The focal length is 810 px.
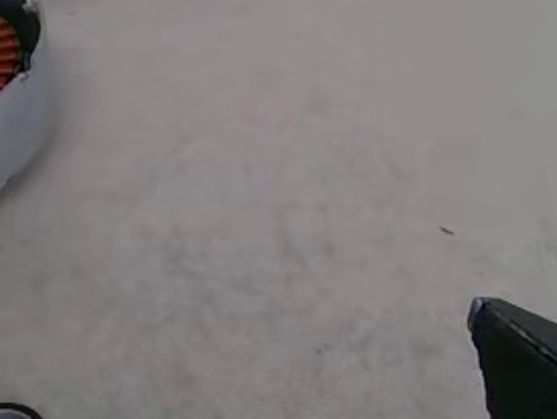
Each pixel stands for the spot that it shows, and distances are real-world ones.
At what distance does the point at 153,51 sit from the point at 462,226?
106 millimetres

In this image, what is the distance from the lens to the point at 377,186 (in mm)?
199

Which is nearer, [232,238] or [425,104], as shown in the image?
[232,238]

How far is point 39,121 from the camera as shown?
0.191 m

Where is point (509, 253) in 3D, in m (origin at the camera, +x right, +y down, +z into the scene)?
(0.049, 0.009, 0.185)

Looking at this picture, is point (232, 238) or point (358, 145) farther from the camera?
point (358, 145)

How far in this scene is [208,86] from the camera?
0.228 metres

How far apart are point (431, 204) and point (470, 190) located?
1.1cm

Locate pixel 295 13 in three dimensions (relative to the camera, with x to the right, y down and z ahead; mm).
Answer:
(5, -63, 258)

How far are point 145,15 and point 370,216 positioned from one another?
0.111 metres

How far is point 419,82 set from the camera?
231 mm

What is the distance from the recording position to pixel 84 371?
6.09 inches

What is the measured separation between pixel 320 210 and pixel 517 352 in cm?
9.8

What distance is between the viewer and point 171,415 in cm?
15.0

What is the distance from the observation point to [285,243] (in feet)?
0.604

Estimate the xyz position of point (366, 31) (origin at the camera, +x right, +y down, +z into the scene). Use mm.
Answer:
(26, -54, 250)

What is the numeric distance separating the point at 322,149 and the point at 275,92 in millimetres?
27

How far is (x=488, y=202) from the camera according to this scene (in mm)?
196

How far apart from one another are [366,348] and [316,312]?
0.51 inches

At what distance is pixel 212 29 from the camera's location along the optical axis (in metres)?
0.250
